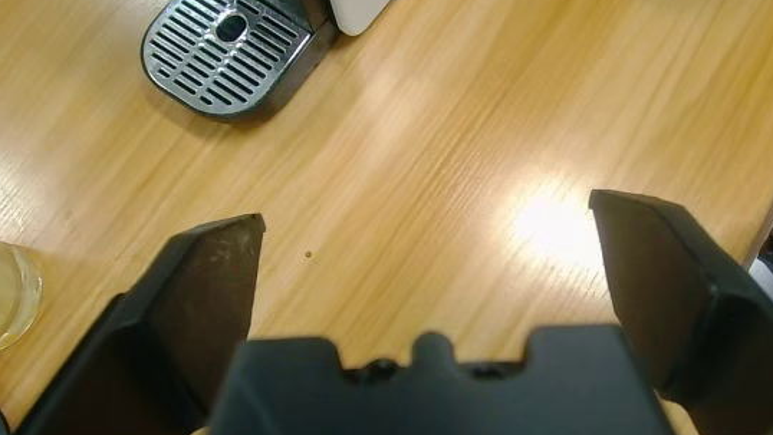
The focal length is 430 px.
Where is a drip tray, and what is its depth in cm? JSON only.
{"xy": [219, 50], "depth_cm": 24.6}
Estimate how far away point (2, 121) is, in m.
0.264
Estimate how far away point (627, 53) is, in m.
0.272
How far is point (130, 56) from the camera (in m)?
0.271
